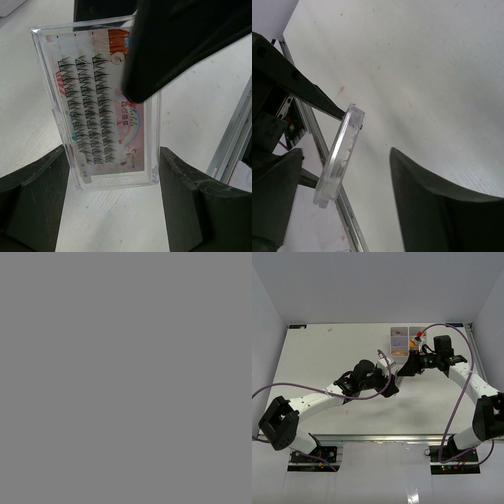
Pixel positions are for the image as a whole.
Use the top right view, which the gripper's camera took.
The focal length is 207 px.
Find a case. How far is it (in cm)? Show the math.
Location: (339, 152)
Edges: (321, 207), (356, 107)
Size in the image = √((356 - 321)² + (207 - 107)²) = 106 px
Physical size ≈ 6.5 cm
Distance from the camera = focal length × physical size / size in the image = 207 × 6.5 / 106 = 12.7 cm
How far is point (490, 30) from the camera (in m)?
0.257
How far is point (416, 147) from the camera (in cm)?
31.2
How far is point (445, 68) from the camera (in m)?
0.293
